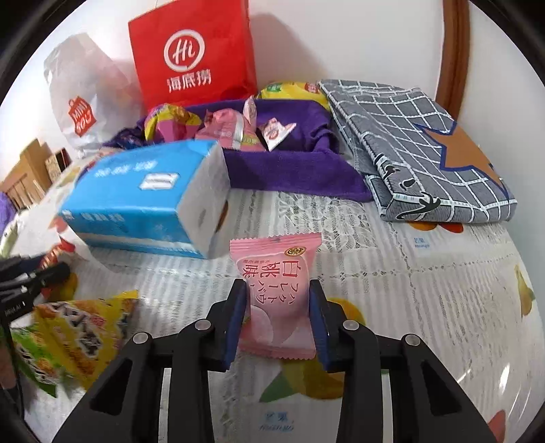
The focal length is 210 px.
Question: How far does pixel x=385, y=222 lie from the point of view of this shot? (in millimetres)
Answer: 167

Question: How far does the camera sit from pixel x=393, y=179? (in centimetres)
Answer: 14.6

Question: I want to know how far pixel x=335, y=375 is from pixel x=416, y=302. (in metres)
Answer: 0.077

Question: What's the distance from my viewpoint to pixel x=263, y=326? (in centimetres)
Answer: 10.4

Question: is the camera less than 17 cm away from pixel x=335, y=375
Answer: Yes.

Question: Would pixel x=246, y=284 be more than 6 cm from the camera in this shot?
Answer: Yes.

